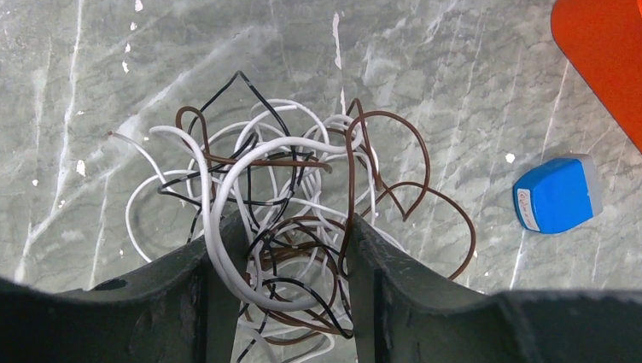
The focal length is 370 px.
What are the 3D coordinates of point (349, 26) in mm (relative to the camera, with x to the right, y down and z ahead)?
(16, -88, 207)

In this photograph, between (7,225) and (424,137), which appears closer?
(7,225)

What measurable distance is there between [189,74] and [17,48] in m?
0.073

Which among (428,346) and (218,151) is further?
(218,151)

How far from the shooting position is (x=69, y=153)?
0.552 ft

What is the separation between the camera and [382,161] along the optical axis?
0.721 ft

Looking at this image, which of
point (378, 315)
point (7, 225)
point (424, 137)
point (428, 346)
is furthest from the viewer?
point (424, 137)

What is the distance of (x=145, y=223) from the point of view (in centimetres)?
18.1

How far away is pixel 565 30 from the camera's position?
24.5 cm

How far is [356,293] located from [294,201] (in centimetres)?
8.4

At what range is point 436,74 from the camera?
227 mm

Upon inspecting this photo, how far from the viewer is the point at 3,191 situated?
0.161 meters

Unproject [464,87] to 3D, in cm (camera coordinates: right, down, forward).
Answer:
(9.1, -6.0, 23.4)

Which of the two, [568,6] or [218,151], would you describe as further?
[568,6]

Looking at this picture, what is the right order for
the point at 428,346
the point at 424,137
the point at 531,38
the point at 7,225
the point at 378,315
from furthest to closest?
1. the point at 531,38
2. the point at 424,137
3. the point at 7,225
4. the point at 378,315
5. the point at 428,346

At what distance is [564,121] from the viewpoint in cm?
26.3

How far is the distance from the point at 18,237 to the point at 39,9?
0.104 metres

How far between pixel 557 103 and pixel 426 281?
241mm

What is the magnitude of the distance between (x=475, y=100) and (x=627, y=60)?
0.096 m

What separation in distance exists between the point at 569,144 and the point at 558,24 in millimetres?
84

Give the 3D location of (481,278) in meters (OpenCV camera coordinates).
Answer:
(0.108, 0.065, 0.251)

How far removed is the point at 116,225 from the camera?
17.7 centimetres

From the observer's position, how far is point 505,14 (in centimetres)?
24.0
